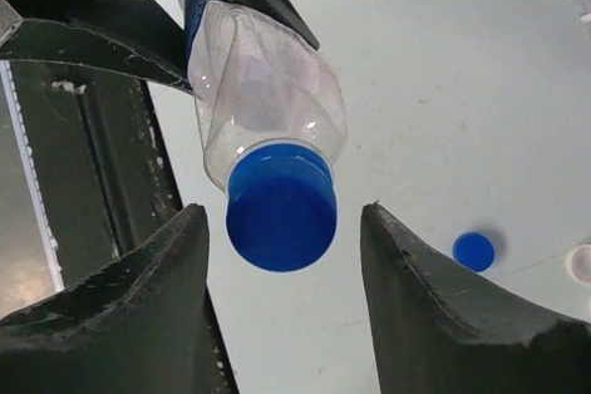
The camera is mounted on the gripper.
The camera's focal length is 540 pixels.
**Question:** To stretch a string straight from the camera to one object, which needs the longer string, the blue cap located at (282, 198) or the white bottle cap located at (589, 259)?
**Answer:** the white bottle cap

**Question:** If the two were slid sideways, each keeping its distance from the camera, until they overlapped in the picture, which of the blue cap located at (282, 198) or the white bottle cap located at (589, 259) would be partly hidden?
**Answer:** the white bottle cap

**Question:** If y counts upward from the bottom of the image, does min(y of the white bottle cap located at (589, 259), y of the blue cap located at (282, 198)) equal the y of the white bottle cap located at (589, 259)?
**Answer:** yes

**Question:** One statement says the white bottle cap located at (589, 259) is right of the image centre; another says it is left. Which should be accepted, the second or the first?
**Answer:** the first

